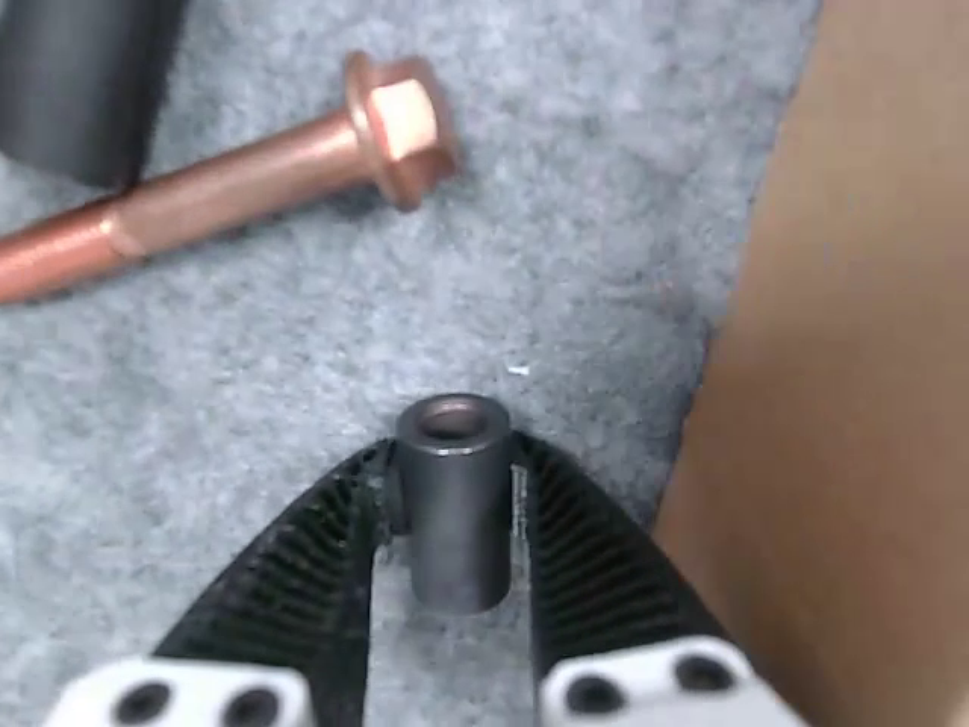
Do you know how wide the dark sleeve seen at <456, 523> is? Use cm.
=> 1.8 centimetres.
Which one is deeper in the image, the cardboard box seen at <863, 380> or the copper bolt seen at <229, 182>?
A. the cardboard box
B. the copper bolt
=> B
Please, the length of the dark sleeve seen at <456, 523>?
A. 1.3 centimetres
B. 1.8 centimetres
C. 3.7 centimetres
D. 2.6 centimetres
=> C
